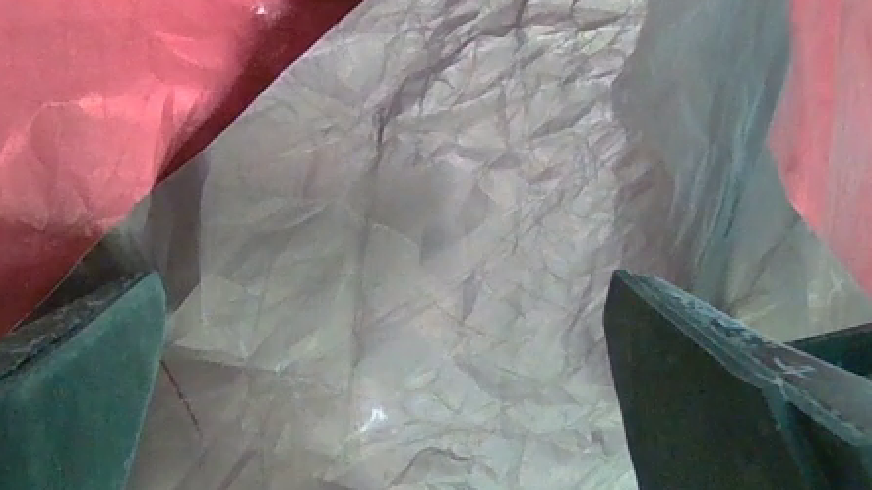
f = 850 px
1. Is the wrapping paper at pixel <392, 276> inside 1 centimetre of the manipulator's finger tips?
No.
